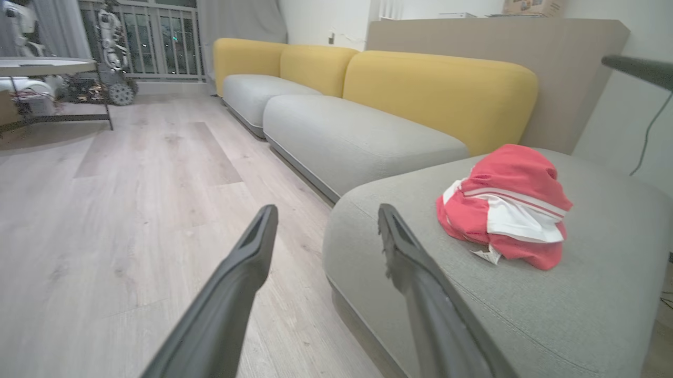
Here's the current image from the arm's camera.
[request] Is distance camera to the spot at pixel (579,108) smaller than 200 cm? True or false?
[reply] True.
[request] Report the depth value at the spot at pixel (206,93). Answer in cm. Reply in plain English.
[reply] Measured from the camera, the spot at pixel (206,93) is 322.3 cm away.
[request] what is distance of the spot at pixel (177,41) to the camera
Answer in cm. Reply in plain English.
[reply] From the viewpoint of this photo, the spot at pixel (177,41) is 306.9 cm away.
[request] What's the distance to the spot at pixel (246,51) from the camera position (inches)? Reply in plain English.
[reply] Relative to the camera, the spot at pixel (246,51) sits at a depth of 99.9 in.
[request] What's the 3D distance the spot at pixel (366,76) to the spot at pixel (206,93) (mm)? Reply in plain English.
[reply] The actual distance between the spot at pixel (366,76) and the spot at pixel (206,93) is close to 2413 mm.
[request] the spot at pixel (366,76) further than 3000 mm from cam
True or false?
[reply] False.
